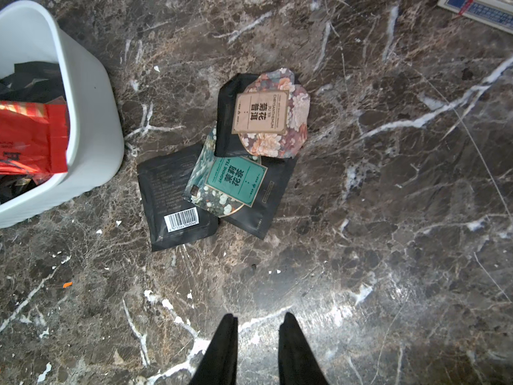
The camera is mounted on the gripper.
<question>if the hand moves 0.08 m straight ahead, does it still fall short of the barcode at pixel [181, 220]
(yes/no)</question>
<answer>yes</answer>
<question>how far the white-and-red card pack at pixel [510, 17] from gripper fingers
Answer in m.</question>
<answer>0.262 m</answer>
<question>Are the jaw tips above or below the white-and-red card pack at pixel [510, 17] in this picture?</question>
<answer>below</answer>
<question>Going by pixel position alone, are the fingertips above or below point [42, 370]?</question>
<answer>above</answer>
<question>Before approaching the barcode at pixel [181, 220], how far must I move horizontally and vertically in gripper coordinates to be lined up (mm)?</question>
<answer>76 mm to the left, then 30 mm down</answer>
